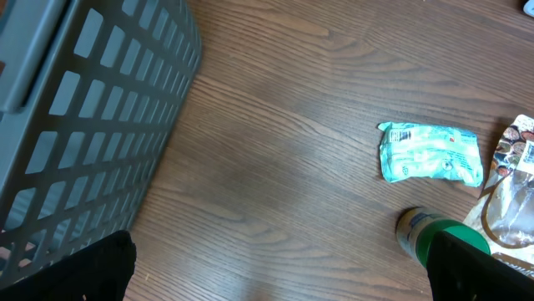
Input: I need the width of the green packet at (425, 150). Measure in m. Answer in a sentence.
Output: From the image, the width of the green packet at (425, 150) is estimated at 0.065m.
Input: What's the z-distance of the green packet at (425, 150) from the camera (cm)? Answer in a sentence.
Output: The distance between the lens and the green packet at (425, 150) is 33.9cm.
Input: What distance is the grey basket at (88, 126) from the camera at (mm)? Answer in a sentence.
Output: The camera is separated from the grey basket at (88, 126) by 181mm.
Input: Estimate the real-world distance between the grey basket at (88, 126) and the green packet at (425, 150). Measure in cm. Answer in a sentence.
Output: A straight line from the grey basket at (88, 126) to the green packet at (425, 150) would be 35.7cm long.
